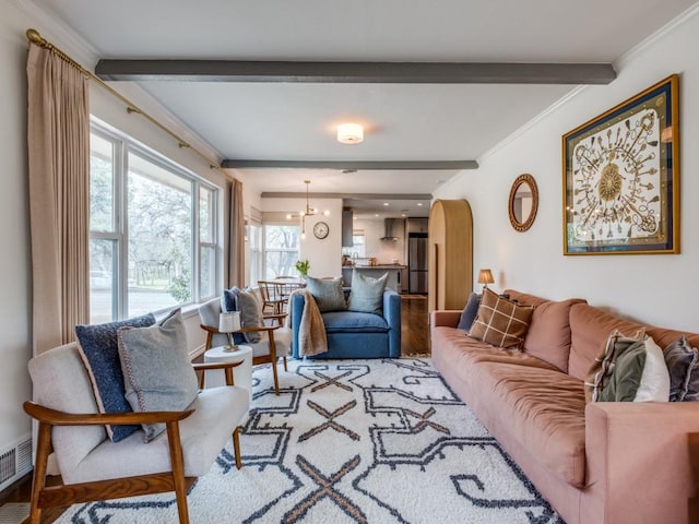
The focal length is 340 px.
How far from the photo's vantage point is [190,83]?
2.61 metres

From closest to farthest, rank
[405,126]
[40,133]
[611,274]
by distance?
[40,133]
[611,274]
[405,126]

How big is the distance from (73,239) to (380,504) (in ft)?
7.37

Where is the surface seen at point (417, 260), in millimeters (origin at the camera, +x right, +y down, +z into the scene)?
(2220, -53, 10930)

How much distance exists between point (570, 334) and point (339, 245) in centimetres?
535

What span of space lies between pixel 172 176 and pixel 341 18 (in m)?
2.70

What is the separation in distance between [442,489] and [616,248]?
1.97 meters

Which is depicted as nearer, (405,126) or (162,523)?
(162,523)

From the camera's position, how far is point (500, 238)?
4.18 meters

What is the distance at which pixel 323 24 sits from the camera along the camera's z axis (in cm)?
192

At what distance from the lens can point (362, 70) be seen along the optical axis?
2.29 meters

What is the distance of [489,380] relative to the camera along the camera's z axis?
6.95 feet

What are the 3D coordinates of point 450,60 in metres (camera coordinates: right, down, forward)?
(0.69, -1.37, 2.28)

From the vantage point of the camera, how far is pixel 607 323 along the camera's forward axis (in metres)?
2.15

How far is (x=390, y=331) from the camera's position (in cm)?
390

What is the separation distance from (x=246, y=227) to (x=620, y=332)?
534 cm

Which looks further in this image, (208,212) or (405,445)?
(208,212)

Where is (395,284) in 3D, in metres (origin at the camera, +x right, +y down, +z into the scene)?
(1.37, 0.66, 9.91)

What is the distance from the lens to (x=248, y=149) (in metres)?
4.27

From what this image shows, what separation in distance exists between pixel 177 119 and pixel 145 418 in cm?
300

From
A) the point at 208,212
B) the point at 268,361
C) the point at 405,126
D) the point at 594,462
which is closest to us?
the point at 594,462

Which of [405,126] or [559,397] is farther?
[405,126]

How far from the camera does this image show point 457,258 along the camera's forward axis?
4.97m
